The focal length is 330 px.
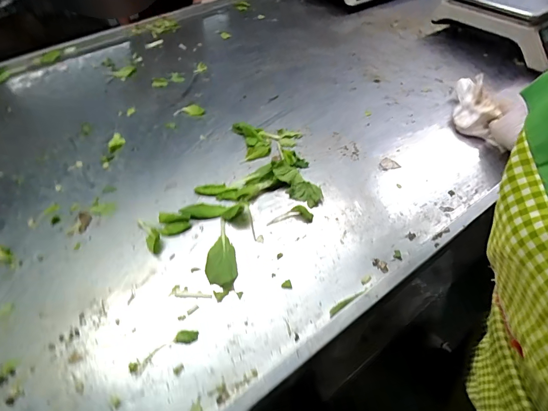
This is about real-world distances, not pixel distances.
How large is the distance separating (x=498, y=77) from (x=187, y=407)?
89.2cm

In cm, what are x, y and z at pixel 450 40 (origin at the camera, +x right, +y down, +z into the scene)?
(47.0, -43.9, 88.7)

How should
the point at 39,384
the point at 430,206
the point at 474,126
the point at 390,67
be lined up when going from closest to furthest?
the point at 39,384
the point at 430,206
the point at 474,126
the point at 390,67

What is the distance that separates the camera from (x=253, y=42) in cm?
93.6

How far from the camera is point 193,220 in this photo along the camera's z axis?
1.759 ft

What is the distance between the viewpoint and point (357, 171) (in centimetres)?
59.9

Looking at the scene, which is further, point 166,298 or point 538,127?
point 166,298

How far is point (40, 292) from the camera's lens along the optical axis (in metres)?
0.471

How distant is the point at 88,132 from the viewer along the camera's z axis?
700 millimetres

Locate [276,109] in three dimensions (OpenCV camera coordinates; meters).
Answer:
(0.006, -0.213, 0.739)

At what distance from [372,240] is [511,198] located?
286 millimetres

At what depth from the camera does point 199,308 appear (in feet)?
1.438

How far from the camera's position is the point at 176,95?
79.5 cm

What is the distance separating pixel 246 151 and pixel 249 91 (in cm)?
22.0

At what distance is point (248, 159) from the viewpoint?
0.632 metres

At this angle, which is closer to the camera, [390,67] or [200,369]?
[200,369]

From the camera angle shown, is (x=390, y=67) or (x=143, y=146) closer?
(x=143, y=146)

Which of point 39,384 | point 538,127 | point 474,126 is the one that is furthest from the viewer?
point 474,126

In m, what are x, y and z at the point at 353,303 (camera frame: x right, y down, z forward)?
(0.101, 0.124, 0.422)

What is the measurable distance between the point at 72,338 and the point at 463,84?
0.815 metres

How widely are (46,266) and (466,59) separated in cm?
98.4

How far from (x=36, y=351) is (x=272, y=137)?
1.641 ft

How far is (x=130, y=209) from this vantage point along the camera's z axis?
0.569m
